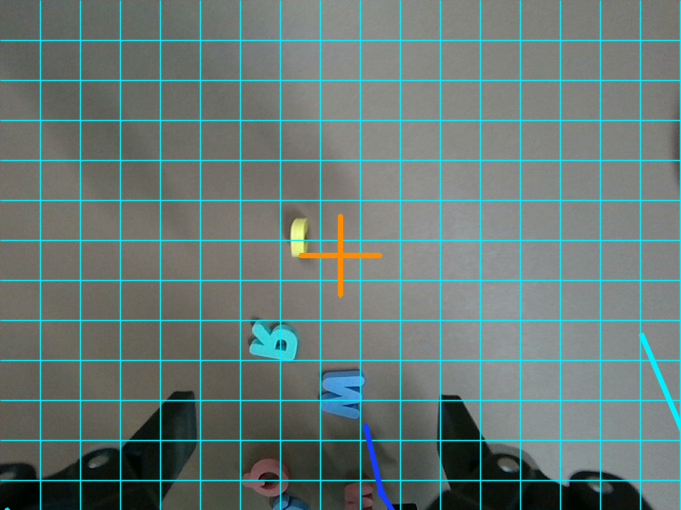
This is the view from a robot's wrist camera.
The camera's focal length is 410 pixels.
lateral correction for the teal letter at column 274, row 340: 1.6 in left
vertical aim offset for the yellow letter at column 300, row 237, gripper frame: 2.7 in up
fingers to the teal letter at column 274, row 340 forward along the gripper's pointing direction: 5.3 in
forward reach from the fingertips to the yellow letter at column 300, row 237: 4.2 in
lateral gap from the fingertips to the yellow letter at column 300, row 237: 0.7 in left
